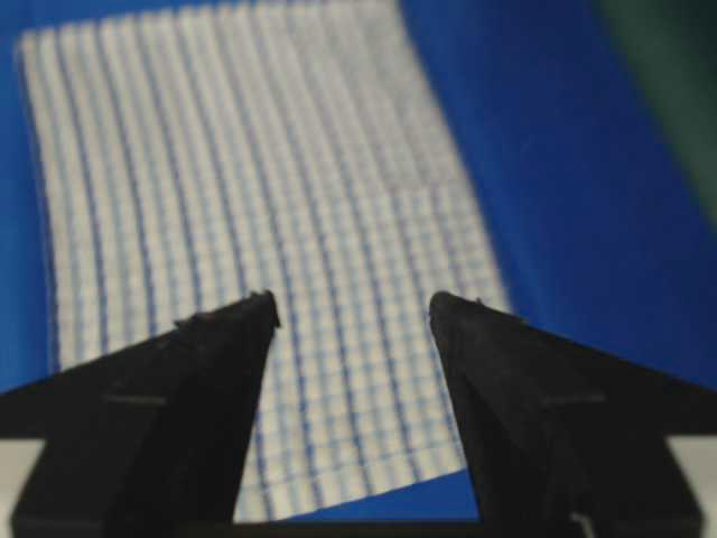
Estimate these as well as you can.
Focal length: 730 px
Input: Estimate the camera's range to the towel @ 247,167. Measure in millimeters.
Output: 467 mm.
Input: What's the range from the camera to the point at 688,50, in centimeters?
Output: 53.3 cm.
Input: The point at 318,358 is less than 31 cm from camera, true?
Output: No.
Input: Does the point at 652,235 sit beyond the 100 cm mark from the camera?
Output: No.
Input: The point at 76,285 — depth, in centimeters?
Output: 41.7 cm.
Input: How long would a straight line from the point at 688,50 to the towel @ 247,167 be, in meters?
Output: 0.335 m.
